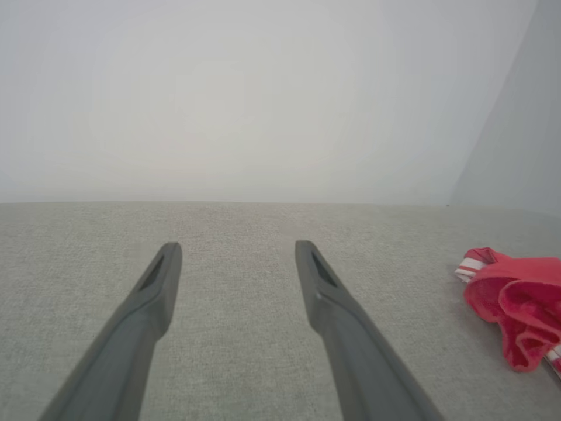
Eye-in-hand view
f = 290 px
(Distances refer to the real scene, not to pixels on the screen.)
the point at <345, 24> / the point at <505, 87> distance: 16.1 in
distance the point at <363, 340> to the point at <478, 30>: 28.6 in
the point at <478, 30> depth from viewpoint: 22.6 in
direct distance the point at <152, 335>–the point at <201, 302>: 6.8 in
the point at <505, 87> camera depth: 25.9 in
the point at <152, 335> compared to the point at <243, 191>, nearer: the point at <152, 335>
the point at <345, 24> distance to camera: 19.4 in
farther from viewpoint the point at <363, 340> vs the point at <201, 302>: the point at <201, 302>
